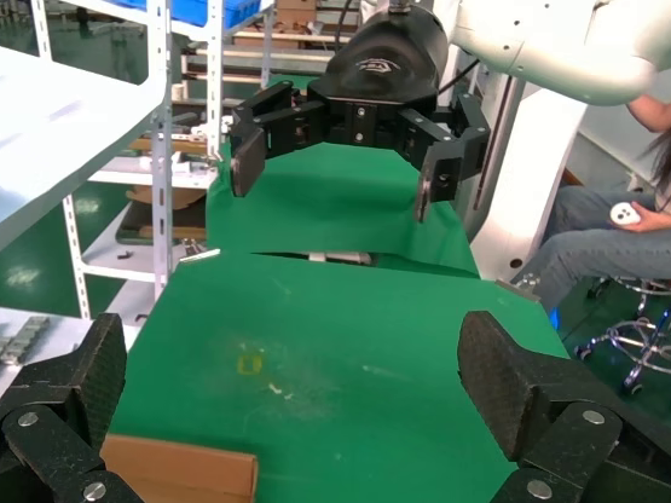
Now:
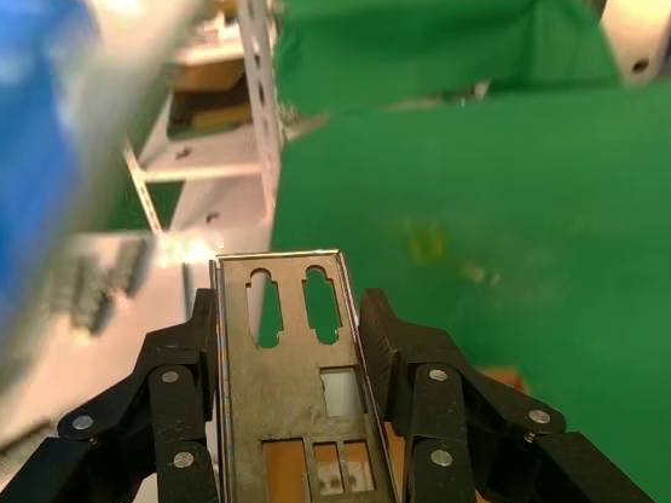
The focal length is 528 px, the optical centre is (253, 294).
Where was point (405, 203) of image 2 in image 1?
[246, 330]
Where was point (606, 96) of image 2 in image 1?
[419, 280]
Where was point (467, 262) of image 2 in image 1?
[272, 380]
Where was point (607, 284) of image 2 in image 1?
[363, 411]
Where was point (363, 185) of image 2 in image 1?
[221, 312]
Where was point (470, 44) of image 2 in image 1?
[367, 221]
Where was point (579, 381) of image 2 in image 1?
[316, 474]
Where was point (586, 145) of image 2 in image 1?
[391, 312]
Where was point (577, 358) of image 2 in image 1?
[321, 459]
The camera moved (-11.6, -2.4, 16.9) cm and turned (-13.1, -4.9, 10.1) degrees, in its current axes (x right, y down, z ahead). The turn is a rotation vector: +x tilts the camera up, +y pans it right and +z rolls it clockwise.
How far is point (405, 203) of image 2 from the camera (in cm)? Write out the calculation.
In image 1: (246, 330)
Lens distortion: small
Corrected for the turn = (246, 330) rotated by (13.1, 4.9, -10.1) degrees = (287, 206)
Shift in x = 287 - 405 = -118 px
Pixels from centre = 287 - 253 = 34 px
Depth = (focal length * move right - pixels from centre * move ahead) / shift = (528 * (-11.6) - 34 * 16.9) / (-118) = (-6124.8 - 574.6) / (-118) = -6699.4 / (-118) = 56.8 cm
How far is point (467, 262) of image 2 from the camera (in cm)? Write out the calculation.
In image 1: (272, 380)
Lens distortion: small
Corrected for the turn = (272, 380) rotated by (13.1, 4.9, -10.1) degrees = (321, 251)
Shift in x = 321 - 467 = -146 px
Pixels from centre = 321 - 253 = 68 px
Depth = (focal length * move right - pixels from centre * move ahead) / shift = (528 * (-11.6) - 68 * 16.9) / (-146) = (-6124.8 - 1149.2) / (-146) = -7274 / (-146) = 49.8 cm
